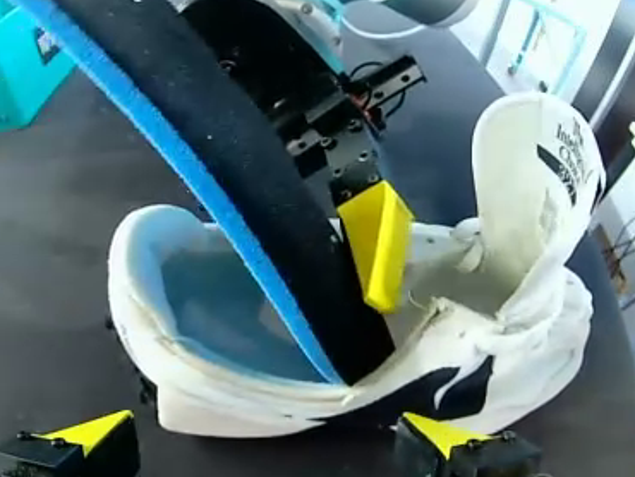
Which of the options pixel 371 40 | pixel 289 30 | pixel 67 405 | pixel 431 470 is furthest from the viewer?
pixel 371 40

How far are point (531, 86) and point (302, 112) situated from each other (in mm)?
3087

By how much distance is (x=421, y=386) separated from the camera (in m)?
0.13

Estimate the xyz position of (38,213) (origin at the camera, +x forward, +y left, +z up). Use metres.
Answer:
(0.244, 0.235, 0.029)

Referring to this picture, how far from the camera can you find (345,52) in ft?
1.53

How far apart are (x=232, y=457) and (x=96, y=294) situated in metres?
0.14

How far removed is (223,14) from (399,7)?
161mm

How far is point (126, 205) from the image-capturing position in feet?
0.85

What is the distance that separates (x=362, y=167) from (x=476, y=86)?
0.45 meters

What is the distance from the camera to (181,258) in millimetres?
129

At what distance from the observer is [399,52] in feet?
1.64

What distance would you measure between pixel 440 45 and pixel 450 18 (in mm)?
390

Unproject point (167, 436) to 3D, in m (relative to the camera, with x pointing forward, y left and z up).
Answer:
(0.168, 0.082, -0.110)

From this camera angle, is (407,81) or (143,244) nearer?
(143,244)

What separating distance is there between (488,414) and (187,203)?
0.25 meters

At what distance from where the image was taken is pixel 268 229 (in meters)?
0.10

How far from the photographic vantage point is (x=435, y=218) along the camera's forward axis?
29.4cm

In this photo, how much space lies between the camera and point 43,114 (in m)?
0.33

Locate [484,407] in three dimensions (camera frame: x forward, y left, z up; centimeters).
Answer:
(15.5, -8.7, -8.1)

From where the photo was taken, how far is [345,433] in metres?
0.18

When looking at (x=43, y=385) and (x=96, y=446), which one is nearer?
(x=96, y=446)

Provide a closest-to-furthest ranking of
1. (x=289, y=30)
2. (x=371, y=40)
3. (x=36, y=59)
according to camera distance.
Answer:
(x=289, y=30) < (x=36, y=59) < (x=371, y=40)

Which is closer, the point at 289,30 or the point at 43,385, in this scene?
the point at 289,30
